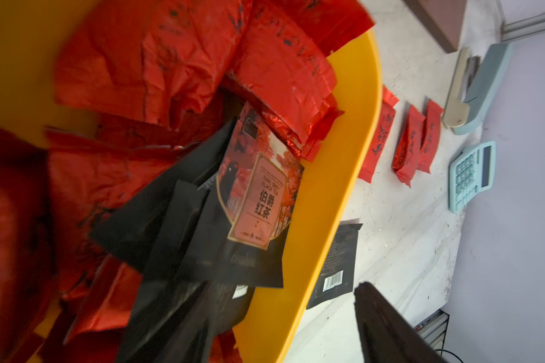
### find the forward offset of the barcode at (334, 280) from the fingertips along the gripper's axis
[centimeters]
The barcode at (334, 280): 10.7 cm.

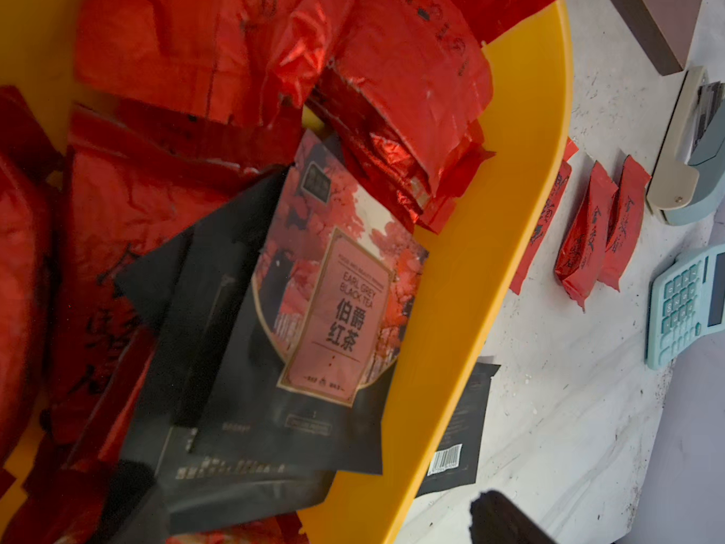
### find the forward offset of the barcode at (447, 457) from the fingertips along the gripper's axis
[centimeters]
The barcode at (447, 457): 11.8 cm.

